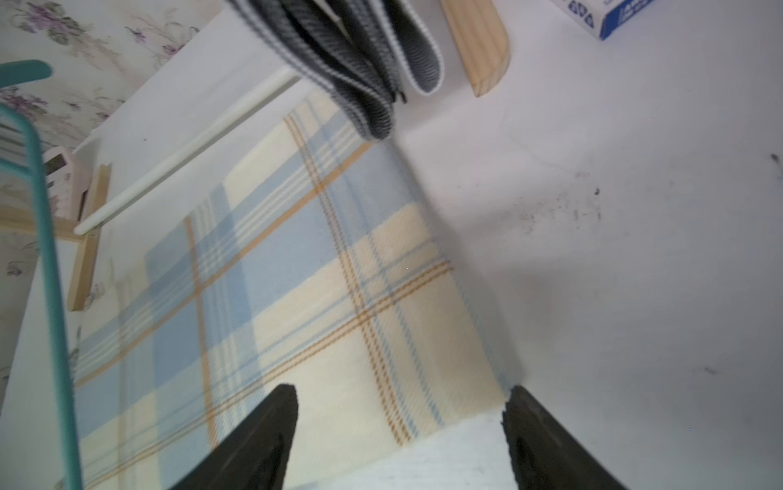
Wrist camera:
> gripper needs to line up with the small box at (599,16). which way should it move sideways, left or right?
Right
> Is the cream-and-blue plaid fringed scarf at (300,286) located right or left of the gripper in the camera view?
Left
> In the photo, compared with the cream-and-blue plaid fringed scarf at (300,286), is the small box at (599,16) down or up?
Up
